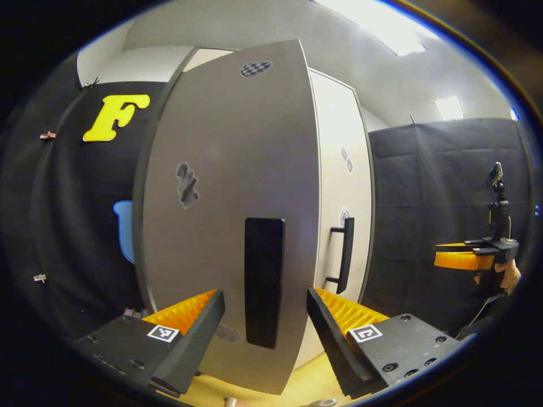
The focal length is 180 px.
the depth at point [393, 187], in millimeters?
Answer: Approx. 992 mm.
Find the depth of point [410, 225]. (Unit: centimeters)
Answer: Approx. 84.3 cm.
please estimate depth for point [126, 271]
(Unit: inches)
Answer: Approx. 22.3 in.
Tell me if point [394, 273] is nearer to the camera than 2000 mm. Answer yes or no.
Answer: Yes.
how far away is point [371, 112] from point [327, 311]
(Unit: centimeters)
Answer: Approx. 277.6 cm.
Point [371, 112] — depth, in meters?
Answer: Approx. 1.960 m.
